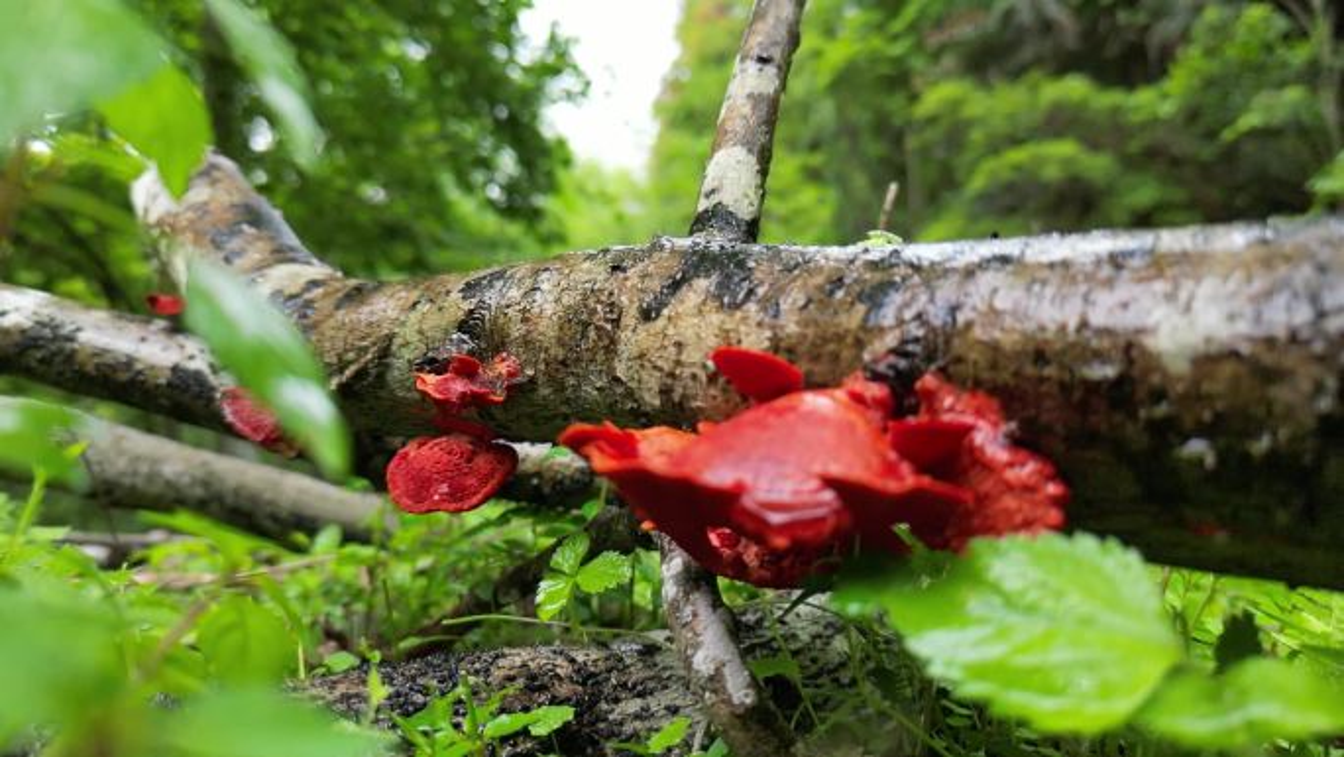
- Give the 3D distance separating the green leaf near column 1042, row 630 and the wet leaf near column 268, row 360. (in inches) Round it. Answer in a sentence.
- The estimated distance from the wet leaf near column 268, row 360 to the green leaf near column 1042, row 630 is 5 inches.
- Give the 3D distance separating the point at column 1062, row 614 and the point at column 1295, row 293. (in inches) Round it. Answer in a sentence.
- The estimated distance from the point at column 1295, row 293 to the point at column 1062, row 614 is 3 inches.
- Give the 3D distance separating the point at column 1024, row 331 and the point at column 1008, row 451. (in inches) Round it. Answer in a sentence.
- The estimated distance from the point at column 1008, row 451 to the point at column 1024, row 331 is 1 inch.
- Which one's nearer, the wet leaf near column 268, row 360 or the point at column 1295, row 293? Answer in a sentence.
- Of the wet leaf near column 268, row 360 and the point at column 1295, row 293, the lower depth value goes to the wet leaf near column 268, row 360.
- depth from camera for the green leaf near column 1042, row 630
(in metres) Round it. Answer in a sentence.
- Along the camera's viewing axis, the green leaf near column 1042, row 630 is 0.19 metres out.
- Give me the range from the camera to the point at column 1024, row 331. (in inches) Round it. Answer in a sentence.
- The depth of the point at column 1024, row 331 is 9 inches.
